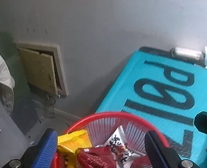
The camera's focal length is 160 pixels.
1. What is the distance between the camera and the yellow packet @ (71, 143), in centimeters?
21 cm.
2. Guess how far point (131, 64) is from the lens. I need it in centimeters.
50 cm.
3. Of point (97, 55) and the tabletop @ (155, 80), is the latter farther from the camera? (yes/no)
No.
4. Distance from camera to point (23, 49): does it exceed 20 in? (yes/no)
Yes.
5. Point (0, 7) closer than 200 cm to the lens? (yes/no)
Yes.
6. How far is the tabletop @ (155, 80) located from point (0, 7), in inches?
41 in.
